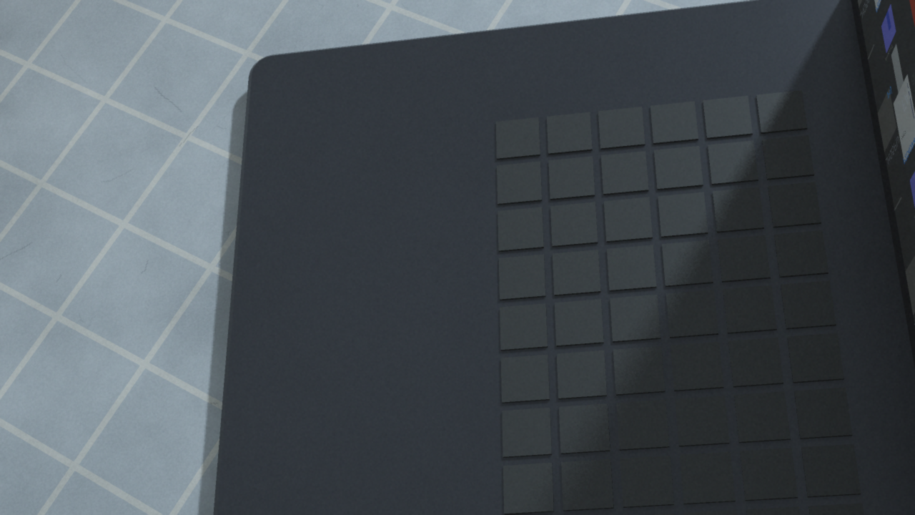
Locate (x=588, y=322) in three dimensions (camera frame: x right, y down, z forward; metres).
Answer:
(0.045, 0.022, 0.454)

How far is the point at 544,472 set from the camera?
433mm

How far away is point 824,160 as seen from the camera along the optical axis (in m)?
0.467

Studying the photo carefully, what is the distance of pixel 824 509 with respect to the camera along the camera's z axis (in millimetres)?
412

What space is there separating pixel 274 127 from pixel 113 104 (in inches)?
3.15

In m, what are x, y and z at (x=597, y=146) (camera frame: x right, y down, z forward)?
(0.051, -0.040, 0.486)

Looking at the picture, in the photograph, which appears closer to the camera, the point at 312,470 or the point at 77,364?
the point at 312,470

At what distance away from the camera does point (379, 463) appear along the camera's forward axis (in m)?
0.446

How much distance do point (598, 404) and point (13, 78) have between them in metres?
0.294

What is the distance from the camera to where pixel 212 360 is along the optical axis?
19.22 inches

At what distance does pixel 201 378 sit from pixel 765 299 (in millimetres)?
201

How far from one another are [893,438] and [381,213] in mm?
193

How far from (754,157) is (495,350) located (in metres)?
0.114

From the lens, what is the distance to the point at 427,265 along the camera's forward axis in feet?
1.563

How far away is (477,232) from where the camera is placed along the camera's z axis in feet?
1.571

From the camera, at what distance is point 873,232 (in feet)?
1.481

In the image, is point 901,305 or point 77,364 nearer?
point 901,305

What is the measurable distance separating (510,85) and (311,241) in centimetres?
9.5

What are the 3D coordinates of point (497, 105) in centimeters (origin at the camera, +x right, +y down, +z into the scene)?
(1.5, -5.7, 50.2)

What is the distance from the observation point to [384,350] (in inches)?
18.28
